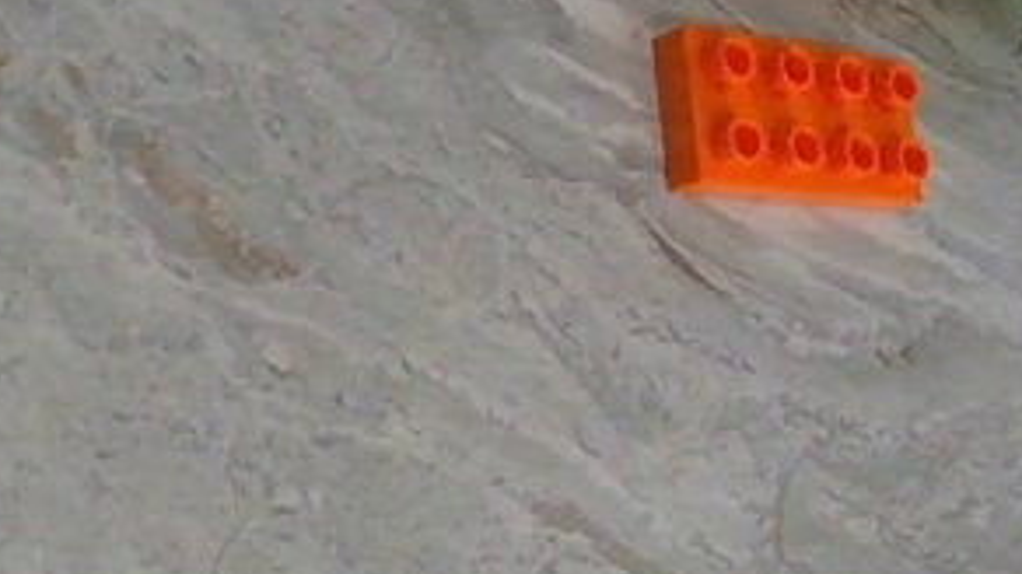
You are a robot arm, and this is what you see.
Q1. Is the orange lego at pixel (768,117) too wide for gripper fingers that max out at 2 centimetres? Yes or no?
A1. yes

Q2. Which direction must the orange lego at pixel (768,117) be moved, horizontally, to be centred in the photograph?
A2. left

